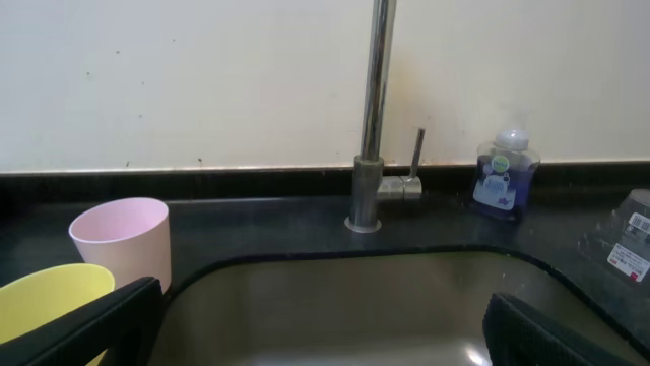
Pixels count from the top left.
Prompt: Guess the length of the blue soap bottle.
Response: 12.6 centimeters.

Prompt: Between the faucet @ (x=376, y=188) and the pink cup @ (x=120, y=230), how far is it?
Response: 27.8 centimeters.

